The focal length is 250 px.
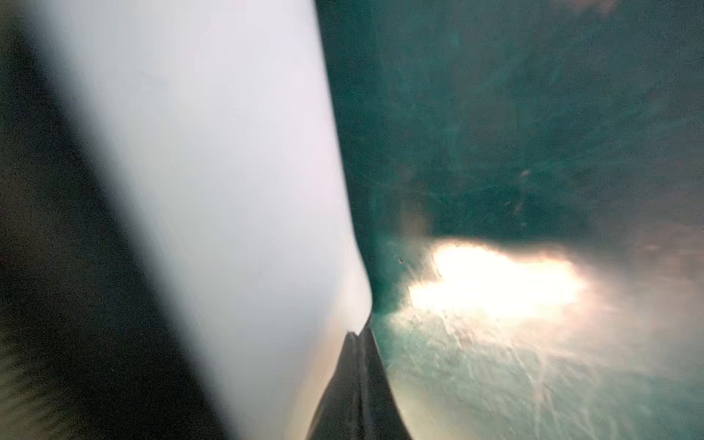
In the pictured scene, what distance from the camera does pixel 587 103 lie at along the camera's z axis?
0.07 meters

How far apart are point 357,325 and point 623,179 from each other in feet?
0.39

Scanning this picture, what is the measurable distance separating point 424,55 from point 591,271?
8.9 centimetres

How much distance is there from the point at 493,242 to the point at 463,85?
5.6 centimetres

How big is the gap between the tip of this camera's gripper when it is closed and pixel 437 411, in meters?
0.10

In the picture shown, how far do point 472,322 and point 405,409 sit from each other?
9.7 centimetres

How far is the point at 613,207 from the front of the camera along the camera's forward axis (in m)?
0.07

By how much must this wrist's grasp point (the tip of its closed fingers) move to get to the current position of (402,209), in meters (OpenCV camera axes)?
(0.024, -0.049, 0.020)

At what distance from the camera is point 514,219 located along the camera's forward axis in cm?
8.9

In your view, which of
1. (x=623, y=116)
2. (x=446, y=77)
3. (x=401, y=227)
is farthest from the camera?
(x=401, y=227)

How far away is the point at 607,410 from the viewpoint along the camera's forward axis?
0.09 metres

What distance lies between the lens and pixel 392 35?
91 millimetres

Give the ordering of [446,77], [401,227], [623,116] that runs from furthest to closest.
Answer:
[401,227]
[446,77]
[623,116]

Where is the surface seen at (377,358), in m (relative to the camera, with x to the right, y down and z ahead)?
(0.008, 0.045, 0.077)

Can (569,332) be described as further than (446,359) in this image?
No

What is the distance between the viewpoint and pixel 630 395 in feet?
0.29

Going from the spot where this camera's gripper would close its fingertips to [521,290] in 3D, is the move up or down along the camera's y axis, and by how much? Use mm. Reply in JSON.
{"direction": "up", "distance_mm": 19}

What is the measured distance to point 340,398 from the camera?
0.06 metres

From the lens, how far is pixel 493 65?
0.255ft

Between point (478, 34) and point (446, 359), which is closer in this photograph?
point (478, 34)

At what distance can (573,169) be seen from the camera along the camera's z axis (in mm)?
75

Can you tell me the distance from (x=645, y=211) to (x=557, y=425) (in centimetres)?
9.7

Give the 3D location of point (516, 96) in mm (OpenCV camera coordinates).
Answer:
(51, -32, 77)

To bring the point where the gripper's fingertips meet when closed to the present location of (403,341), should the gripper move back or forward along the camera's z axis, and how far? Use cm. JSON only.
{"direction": "forward", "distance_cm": 5.1}

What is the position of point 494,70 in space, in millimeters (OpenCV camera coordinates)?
(45, -40, 78)

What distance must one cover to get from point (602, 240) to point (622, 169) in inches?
0.85

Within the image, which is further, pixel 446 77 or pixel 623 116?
pixel 446 77
